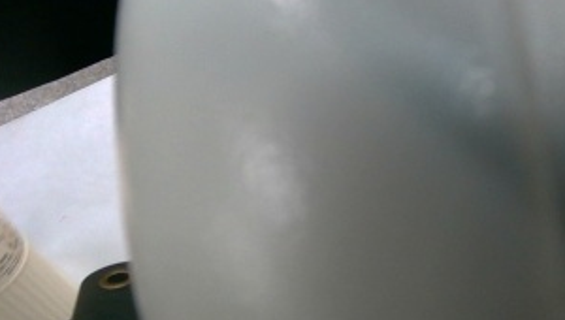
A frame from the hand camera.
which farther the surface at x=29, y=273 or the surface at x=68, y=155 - The surface at x=68, y=155.
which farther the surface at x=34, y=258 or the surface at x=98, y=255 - The surface at x=98, y=255.
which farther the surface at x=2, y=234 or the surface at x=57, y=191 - The surface at x=57, y=191.
